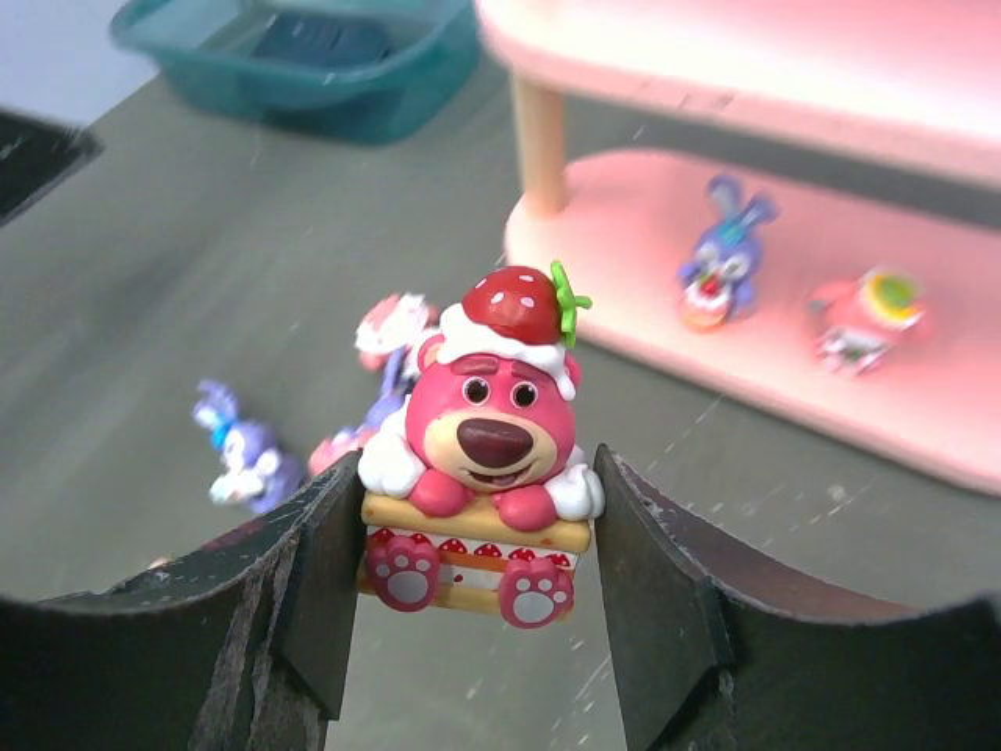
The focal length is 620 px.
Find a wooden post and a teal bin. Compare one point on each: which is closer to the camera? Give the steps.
Wooden post: pixel (537, 102), depth ≈ 37.2 cm
Teal bin: pixel (213, 79), depth ≈ 56.4 cm
Compare the depths: 37.2 < 56.4
Closer: wooden post
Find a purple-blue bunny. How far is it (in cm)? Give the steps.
Location: (728, 258)
Edges: (700, 236), (762, 257)
Apparent size = √((762 - 700)² + (257 - 236)²) = 65 px
Actual size ≈ 3.6 cm
Distance from the camera = focal length × actual size / apparent size = 620 × 3.6 / 65 = 34.3 cm
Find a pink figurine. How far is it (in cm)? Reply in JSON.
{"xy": [867, 313], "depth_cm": 29.8}
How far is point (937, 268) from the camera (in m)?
0.372
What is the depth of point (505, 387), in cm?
12.0
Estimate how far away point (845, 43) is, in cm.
23.5
